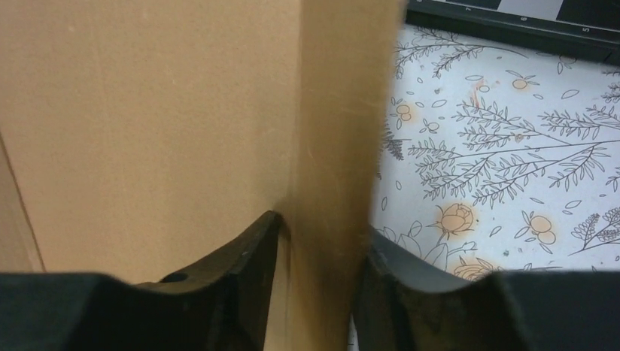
<question>what depth is the spot at (202,134) at
I need it in centimetres. Reply in plain English.</question>
<answer>Along the camera's viewing axis, the spot at (202,134) is 14.0 cm out.</answer>
<question>How far is the spot at (466,34) located from the spot at (348,253) (centimetres)? Reply in plain English.</question>
<answer>The Euclidean distance from the spot at (466,34) to the spot at (348,253) measures 20.8 cm.</answer>
<question>What's the as-the-crow-flies distance from the spot at (253,89) to the spot at (202,134) (centimetres)? Reply in plain English.</question>
<answer>The distance separating the spot at (253,89) and the spot at (202,134) is roughly 3.1 cm.</answer>
<question>Is the spot at (253,89) or is the spot at (466,34) the farther one from the camera? Reply in plain English.</question>
<answer>Between the spot at (253,89) and the spot at (466,34), the more distant from the lens is the spot at (466,34).</answer>
<question>What depth would a depth sensor at the camera report for the spot at (348,253) (centimetres)? Reply in plain English.</question>
<answer>The spot at (348,253) has a depth from the camera of 11.4 cm.</answer>
<question>Looking at this photo, what's the depth of the spot at (310,181) (centimetres)? Reply in plain English.</question>
<answer>The z-distance from the camera to the spot at (310,181) is 12.5 cm.</answer>
